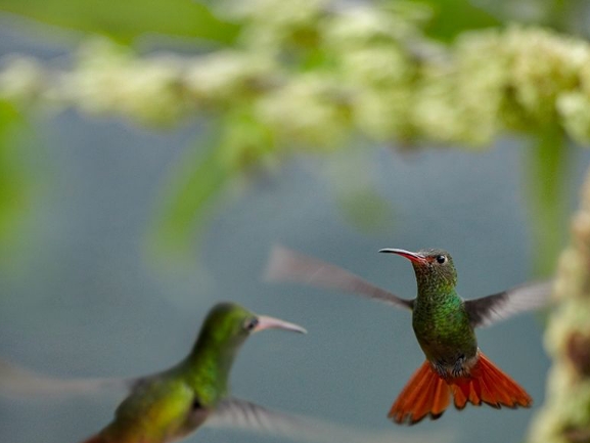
- how big is the hummingbird at (x=433, y=328) lengthwise
Measure in centimetres.
- 11.5 centimeters
